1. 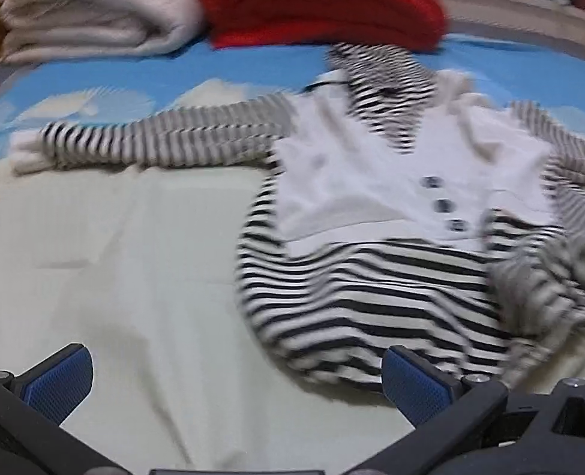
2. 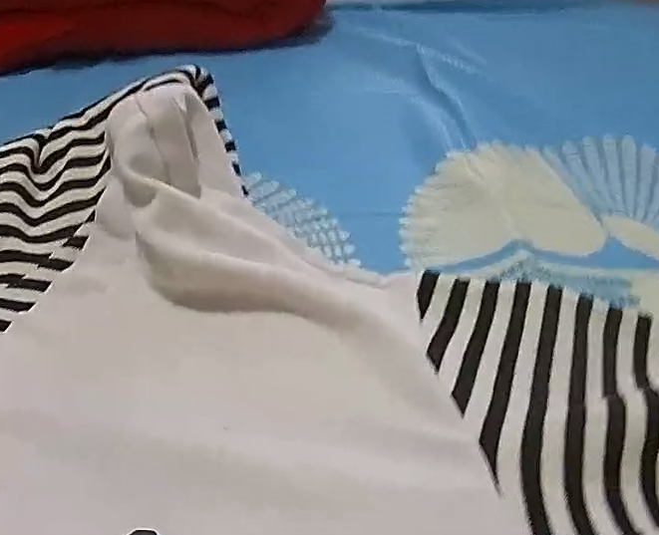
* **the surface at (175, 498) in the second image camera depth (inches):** 9.7
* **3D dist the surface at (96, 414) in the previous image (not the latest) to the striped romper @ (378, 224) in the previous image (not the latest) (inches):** 14.3
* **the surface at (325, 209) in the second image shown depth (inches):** 18.7
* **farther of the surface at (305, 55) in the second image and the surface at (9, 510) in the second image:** surface at (305, 55) in the second image
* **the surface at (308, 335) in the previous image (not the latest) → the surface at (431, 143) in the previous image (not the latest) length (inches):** 16.6
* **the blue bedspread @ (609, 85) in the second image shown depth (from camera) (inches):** 27.0
